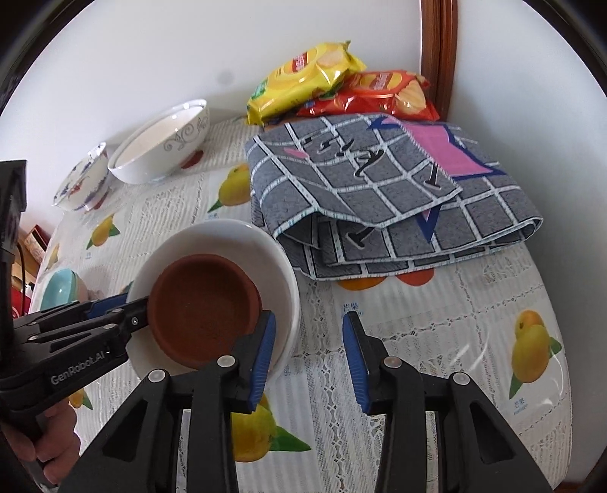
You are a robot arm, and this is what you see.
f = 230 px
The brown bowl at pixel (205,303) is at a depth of 5 inches.
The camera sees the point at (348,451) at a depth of 5 inches.
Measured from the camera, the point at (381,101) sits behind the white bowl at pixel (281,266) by 4 inches.
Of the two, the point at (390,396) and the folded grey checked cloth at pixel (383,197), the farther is the folded grey checked cloth at pixel (383,197).
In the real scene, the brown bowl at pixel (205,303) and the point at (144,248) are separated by 7 inches, point to point.
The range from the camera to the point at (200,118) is 10 inches.
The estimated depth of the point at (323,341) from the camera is 6 inches.
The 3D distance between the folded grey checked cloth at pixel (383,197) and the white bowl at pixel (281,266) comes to 4 inches.
